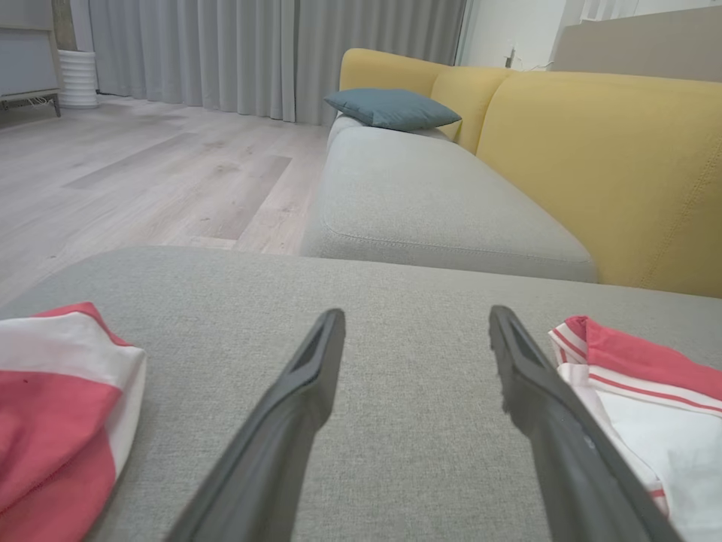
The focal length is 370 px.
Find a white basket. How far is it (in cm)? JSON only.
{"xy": [78, 68], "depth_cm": 230.9}
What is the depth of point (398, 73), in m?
2.543
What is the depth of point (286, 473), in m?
0.065
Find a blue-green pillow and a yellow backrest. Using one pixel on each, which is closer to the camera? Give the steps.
Blue-green pillow: at (386, 108), depth ≈ 156.2 cm
Yellow backrest: at (676, 168), depth ≈ 61.3 cm
Compare the depths: 61.3 < 156.2
Closer to the camera: yellow backrest
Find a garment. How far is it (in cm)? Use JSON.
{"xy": [38, 377], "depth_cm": 17.2}
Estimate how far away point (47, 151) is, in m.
1.622
